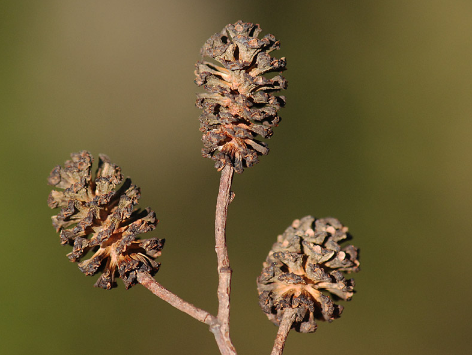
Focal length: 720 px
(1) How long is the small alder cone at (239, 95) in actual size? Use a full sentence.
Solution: Measured end to end, the small alder cone at (239, 95) is approximately 1.7 cm.
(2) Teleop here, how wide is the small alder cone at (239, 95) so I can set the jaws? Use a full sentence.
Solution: For the small alder cone at (239, 95), the width is 1.0 cm.
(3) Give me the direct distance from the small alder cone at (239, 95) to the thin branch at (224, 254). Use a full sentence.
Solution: The distance of the small alder cone at (239, 95) from the thin branch at (224, 254) is about 1.8 cm.
